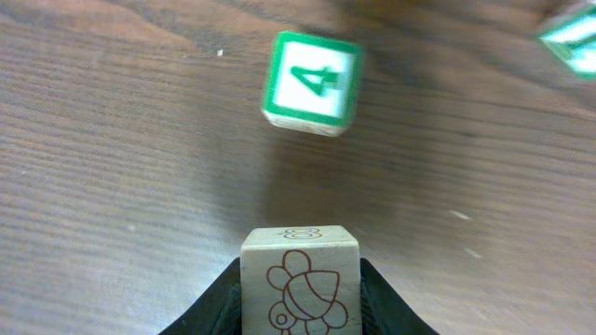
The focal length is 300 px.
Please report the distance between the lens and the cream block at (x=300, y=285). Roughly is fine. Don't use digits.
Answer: eight centimetres
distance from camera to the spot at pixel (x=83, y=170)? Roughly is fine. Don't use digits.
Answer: thirteen centimetres
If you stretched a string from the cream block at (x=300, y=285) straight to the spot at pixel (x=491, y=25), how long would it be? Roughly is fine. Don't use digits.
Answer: fourteen centimetres
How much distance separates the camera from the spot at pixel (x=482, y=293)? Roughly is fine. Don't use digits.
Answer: thirteen centimetres
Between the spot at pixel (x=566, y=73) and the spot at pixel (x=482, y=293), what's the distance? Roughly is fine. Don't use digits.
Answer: eleven centimetres
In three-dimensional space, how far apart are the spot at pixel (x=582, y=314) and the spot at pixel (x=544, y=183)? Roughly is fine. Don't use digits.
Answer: six centimetres
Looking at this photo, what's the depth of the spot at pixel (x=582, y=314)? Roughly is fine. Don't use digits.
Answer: thirteen centimetres
